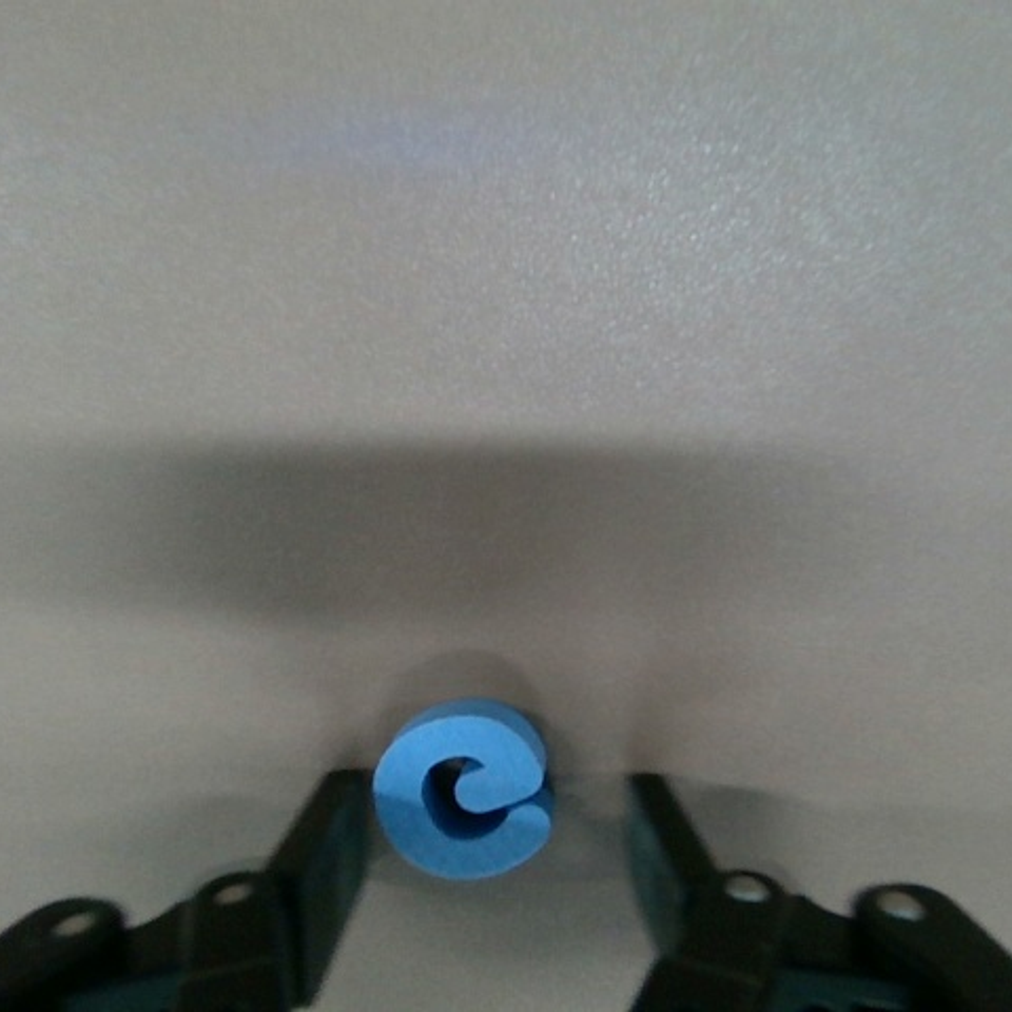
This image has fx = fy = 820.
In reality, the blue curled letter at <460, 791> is 0.03 meters wide.
